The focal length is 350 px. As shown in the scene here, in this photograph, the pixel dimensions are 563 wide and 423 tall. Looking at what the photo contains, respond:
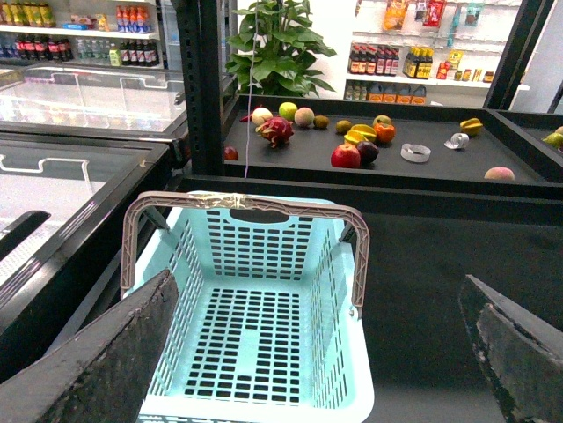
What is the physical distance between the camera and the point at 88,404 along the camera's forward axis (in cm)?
6.5

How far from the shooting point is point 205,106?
0.883 metres

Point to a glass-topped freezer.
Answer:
(62,175)

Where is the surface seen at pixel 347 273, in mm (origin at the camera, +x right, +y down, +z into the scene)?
(88, 76, 471)

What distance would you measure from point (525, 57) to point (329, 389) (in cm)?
213.4

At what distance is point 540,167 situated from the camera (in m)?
1.278

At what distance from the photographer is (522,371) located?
3.00 inches

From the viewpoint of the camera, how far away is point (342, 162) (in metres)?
1.170

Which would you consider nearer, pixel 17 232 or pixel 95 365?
pixel 95 365

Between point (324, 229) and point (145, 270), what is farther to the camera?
point (324, 229)

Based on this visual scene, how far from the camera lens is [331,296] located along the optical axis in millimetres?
521

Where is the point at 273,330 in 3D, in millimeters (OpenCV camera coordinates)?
(-14, 206, 633)

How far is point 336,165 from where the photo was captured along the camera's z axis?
1.182m

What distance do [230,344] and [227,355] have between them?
2.4 cm

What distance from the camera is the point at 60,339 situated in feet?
1.695

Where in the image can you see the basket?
[263,252]

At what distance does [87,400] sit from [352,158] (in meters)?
1.155

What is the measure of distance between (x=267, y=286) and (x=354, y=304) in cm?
33.1
